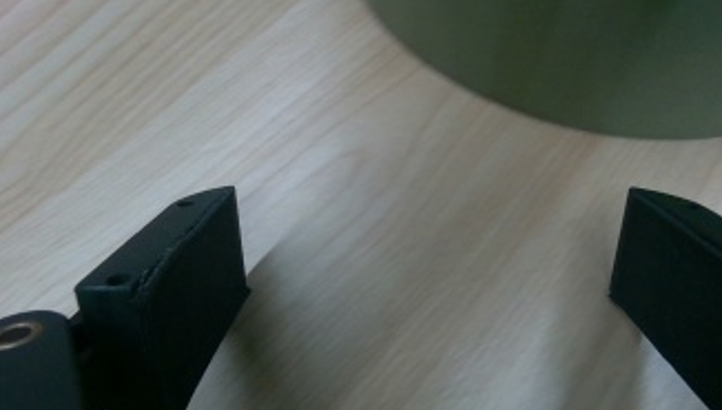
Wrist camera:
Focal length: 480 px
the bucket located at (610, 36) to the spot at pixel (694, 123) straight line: 0.035 meters
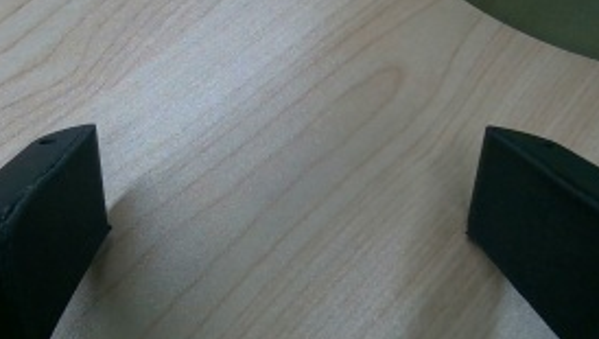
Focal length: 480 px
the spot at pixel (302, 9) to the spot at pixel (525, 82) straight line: 0.059 meters
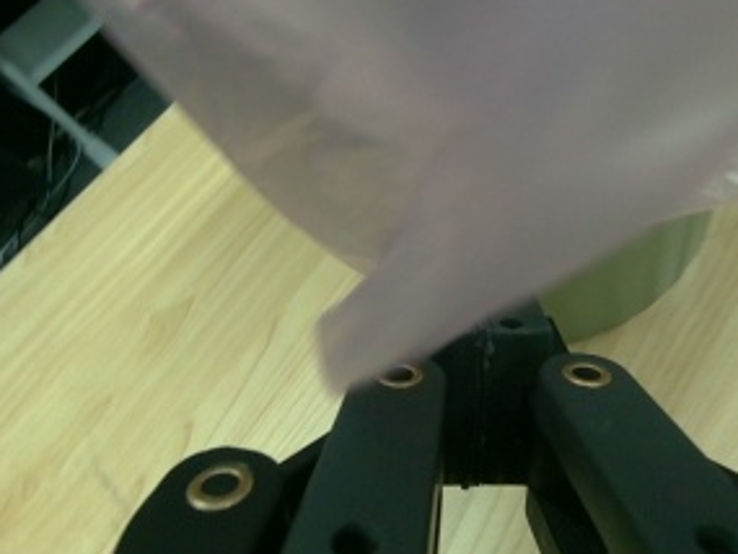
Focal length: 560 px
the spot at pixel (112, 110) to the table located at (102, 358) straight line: 1.849 meters
